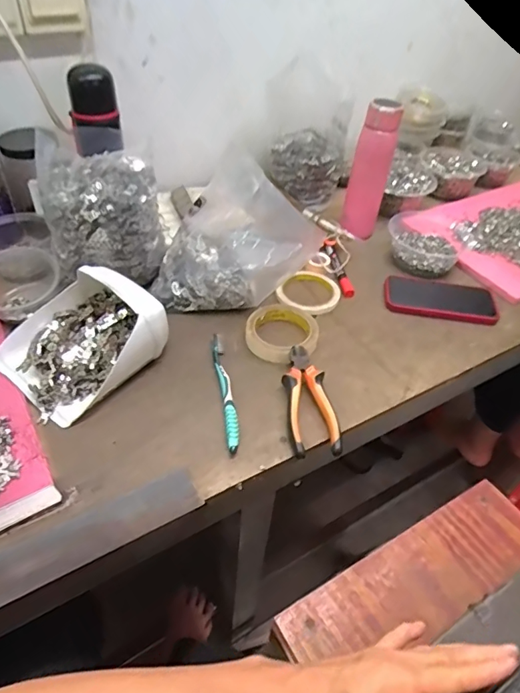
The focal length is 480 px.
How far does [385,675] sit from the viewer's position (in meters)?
0.31

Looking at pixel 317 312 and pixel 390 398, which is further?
pixel 317 312

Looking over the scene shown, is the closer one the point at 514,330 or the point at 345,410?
the point at 345,410

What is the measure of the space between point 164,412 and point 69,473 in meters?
0.12

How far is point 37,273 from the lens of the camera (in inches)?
27.52

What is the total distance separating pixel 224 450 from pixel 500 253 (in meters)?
0.60

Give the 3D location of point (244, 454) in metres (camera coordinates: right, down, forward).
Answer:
(-0.017, 0.121, 0.532)

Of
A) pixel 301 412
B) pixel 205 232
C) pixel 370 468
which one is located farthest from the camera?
pixel 370 468

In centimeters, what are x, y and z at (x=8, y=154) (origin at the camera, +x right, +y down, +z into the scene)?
(-37.9, -28.9, 71.7)

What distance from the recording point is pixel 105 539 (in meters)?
0.44

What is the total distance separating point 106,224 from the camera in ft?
1.94

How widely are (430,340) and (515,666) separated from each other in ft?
1.44

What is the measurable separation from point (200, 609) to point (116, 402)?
556 mm

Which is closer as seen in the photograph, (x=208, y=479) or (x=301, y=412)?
(x=208, y=479)

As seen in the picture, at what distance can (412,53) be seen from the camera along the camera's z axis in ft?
3.53

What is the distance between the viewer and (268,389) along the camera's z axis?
602 millimetres

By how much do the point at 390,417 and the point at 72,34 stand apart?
0.76 meters

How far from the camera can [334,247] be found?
0.80 metres

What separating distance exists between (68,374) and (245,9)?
706 millimetres

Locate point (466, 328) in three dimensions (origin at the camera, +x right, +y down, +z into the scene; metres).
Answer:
(0.307, -0.026, 0.709)

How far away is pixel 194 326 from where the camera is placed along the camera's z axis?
670 millimetres

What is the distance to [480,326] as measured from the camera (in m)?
0.71

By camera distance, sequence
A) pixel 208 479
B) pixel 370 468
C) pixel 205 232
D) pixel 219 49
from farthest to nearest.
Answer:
pixel 370 468
pixel 219 49
pixel 205 232
pixel 208 479
